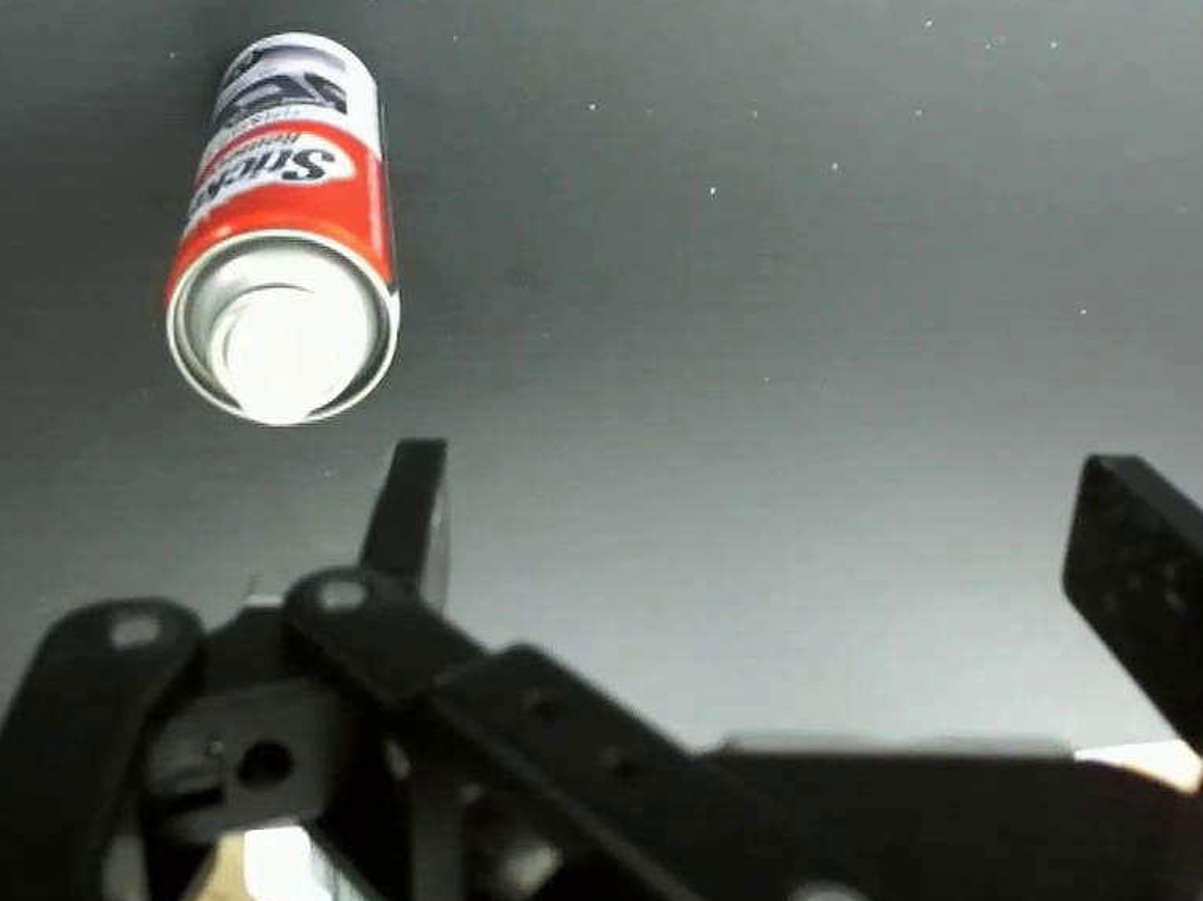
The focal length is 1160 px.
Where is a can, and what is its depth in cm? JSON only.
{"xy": [279, 294], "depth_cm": 24.9}
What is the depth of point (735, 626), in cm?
54.3
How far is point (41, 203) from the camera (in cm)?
38.8
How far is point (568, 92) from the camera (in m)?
0.394
